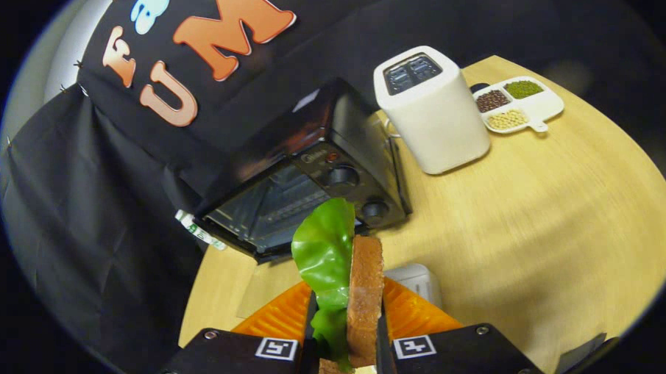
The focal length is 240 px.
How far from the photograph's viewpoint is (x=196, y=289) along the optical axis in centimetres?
59.4

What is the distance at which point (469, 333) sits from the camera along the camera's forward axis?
63 millimetres

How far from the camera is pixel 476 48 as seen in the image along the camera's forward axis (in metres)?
0.46

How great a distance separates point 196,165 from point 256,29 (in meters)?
0.75

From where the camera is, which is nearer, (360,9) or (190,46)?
(360,9)

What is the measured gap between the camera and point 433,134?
28.5 centimetres

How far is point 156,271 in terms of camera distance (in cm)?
74.6

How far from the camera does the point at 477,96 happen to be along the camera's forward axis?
36.2 cm

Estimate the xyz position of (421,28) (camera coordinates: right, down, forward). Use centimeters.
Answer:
(22.2, -46.7, 45.6)

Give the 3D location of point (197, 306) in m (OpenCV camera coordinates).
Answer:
(-0.403, 0.408, 0.543)

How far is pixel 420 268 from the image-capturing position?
23.0cm

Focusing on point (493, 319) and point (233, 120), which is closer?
point (493, 319)

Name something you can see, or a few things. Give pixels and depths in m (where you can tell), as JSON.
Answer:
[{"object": "white divided dish", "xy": [519, 104], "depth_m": 0.290}, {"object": "white pop-up toaster", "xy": [430, 109], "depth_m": 0.260}, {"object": "sandwich", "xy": [364, 297], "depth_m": 0.097}, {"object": "green lettuce leaf", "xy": [325, 253], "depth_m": 0.115}, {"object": "orange plate", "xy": [277, 316], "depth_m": 0.094}, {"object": "black toaster oven", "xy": [307, 187]}]

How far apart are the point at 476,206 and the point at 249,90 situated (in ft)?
2.32

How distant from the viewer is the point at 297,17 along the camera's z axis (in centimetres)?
47.1

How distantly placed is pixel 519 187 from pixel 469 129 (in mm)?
114

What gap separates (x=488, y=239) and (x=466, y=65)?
563 mm
